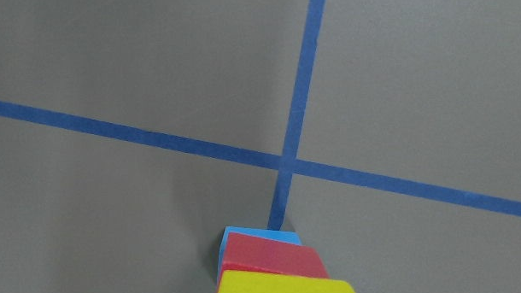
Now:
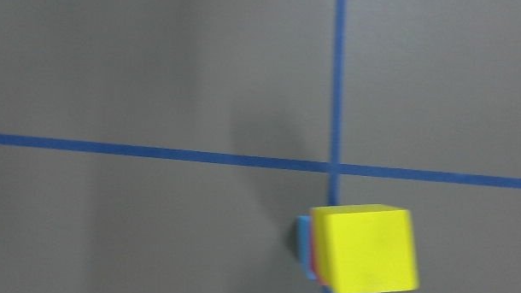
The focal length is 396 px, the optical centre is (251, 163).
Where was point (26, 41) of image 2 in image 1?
out of view
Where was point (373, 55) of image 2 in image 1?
[367, 3]
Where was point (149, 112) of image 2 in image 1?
[26, 54]
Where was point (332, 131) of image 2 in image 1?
[291, 110]
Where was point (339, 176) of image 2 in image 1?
[292, 176]
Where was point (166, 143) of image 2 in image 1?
[50, 101]
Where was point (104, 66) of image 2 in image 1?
out of view
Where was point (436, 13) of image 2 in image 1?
out of view
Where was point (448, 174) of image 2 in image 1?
[451, 191]
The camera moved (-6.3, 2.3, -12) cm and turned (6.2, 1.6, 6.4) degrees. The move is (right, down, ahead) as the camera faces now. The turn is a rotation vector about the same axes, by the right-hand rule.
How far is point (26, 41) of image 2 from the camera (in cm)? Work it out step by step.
Same point in image 1: out of view, so can't triangulate
Depth ≈ 37.9 cm
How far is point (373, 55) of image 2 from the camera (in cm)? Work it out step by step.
Same point in image 1: (367, 3)
Lens distortion: small
With the camera's turn undone = (367, 3) rotated by (-6.2, -1.6, -6.4) degrees = (336, 41)
Disparity in x = 336 - 373 = -37 px
Pixels from centre = 336 - 251 = 85 px
Depth = (focal length × move right - pixels from centre × move ahead) / disparity = (396 × (-6.3) - 85 × (-12)) / (-37) = (-2494.8 - (-1020)) / (-37) = -1474.8 / (-37) = 39.9 cm
